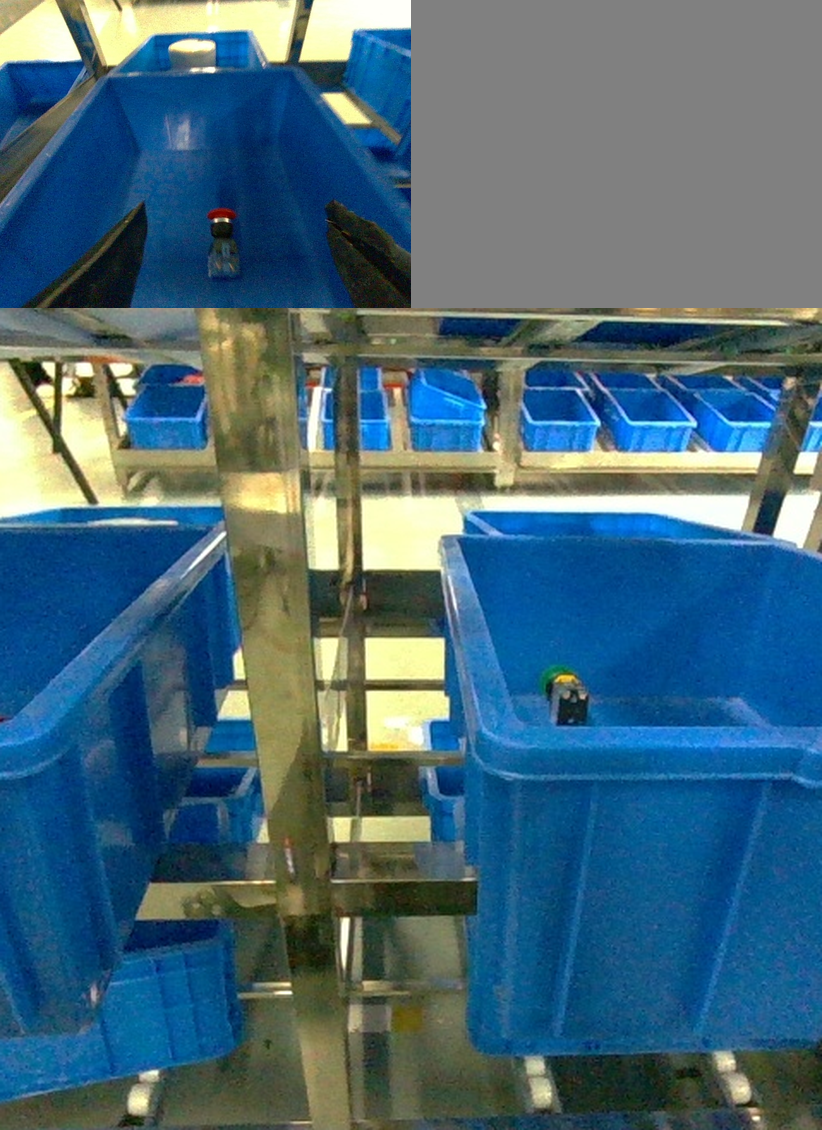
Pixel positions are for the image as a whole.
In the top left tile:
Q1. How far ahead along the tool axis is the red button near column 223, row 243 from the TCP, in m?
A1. The forward offset of the red button near column 223, row 243 from the gripper's fingertips along the gripper's pointing direction is 0.173 meters.

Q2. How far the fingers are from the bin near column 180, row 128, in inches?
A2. The distance separating the bin near column 180, row 128 from the fingertips is 17.6 inches.

